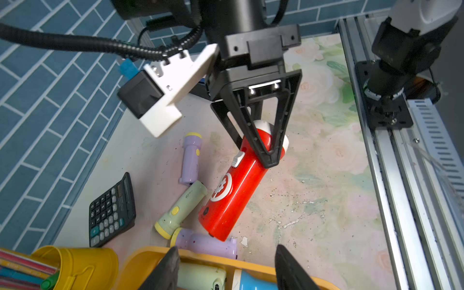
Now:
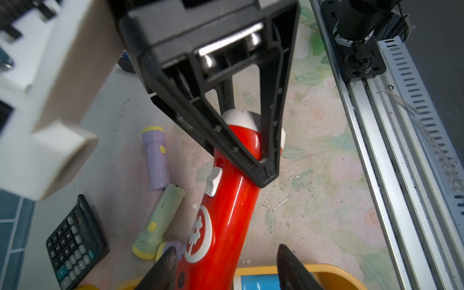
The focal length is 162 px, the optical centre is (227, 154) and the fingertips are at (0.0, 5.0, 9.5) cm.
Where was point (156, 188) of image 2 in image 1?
[185, 181]
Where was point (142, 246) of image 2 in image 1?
[163, 224]
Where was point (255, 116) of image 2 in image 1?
[271, 126]
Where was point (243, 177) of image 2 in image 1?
[256, 160]
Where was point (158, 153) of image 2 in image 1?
[194, 154]
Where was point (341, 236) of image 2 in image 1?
[348, 270]
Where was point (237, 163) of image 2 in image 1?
[255, 147]
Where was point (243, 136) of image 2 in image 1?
[261, 135]
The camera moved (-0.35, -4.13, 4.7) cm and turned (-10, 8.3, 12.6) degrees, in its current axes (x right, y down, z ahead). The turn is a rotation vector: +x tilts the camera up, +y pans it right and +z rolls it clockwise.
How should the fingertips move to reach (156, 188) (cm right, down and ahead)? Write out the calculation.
Match in image 1: (185, 181)
Lens distortion: small
Corrected for the turn = (185, 181) rotated by (10, -8.3, -12.6) degrees = (164, 165)
Parallax in y = 165 - 188 = -23 px
Pixels from centre = 165 - 154 = 11 px
Depth = (focal length · move down - pixels from centre · move ahead) / parallax = (162 · (-4.13) - 11 · 4.7) / (-23) = (-669.06 - 51.7) / (-23) = -720.76 / (-23) = 31.3 cm
Right of the camera ≈ -13.6 cm
Down from the camera ≈ 6.0 cm
From the fingertips = (right, down, depth) - fingertips = (-13.6, 6.0, 31.3) - (0.0, 5.0, 9.5) = (-13.6, 1.0, 21.8) cm
Between the fingers? no
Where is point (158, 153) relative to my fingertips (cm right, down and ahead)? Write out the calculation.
Match in image 1: (194, 154)
Lens distortion: small
Corrected for the turn = (194, 154) rotated by (10, -8.3, -12.6) degrees = (166, 135)
Parallax in y = 135 - 153 = -18 px
Pixels from centre = 135 - 154 = -19 px
Depth = (focal length · move down - pixels from centre · move ahead) / parallax = (162 · (-4.13) - (-19) · 4.7) / (-18) = (-669.06 - (-89.3)) / (-18) = -579.76 / (-18) = 32.2 cm
Right of the camera ≈ -13.5 cm
Down from the camera ≈ -0.4 cm
From the fingertips = (right, down, depth) - fingertips = (-13.5, -0.4, 32.2) - (0.0, 5.0, 9.5) = (-13.5, -5.4, 22.7) cm
Between the fingers? no
